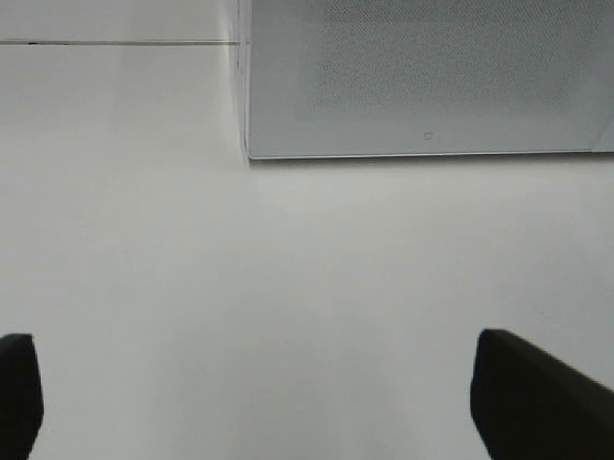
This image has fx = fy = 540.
What's the distance from the claw tips to the microwave near (x=426, y=68)? Tell me briefly.
Answer: 40.1 centimeters, roughly.
